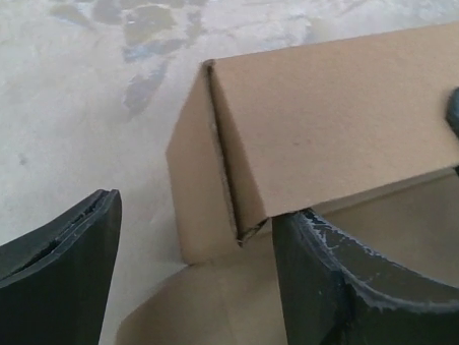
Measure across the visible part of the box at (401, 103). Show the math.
Real span: about 4.8 cm
Edge pixels: (378, 35), (428, 179)
Span in pixels = sqrt((428 - 378)^2 + (179 - 35)^2) = 152 px
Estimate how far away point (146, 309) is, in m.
0.18
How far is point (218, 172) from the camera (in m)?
0.13
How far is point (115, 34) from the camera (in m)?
0.23
